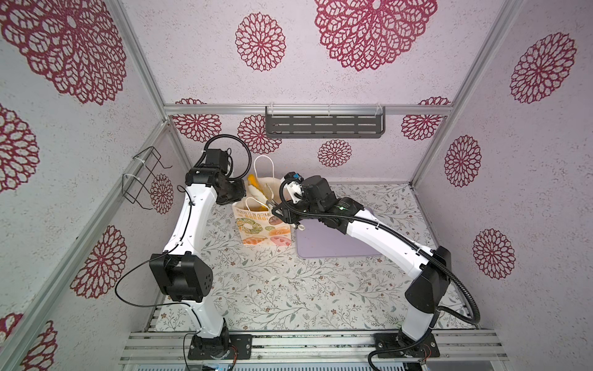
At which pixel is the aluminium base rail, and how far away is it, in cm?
(269, 347), 76.6 cm
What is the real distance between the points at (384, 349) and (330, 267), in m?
0.322
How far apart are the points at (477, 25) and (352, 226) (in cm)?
81.5
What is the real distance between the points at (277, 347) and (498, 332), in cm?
74.7
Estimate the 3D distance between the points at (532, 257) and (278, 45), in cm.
102.7
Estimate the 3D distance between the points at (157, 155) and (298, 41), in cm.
65.2
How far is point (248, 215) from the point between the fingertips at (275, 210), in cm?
11.6
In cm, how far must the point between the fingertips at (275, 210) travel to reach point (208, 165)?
24.7
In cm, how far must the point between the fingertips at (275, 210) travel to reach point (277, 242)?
27.8
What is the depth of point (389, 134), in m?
1.070
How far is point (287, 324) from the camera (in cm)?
80.8
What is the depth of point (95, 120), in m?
0.640
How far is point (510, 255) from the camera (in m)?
0.733
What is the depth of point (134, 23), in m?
0.743
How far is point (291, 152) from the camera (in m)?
1.137
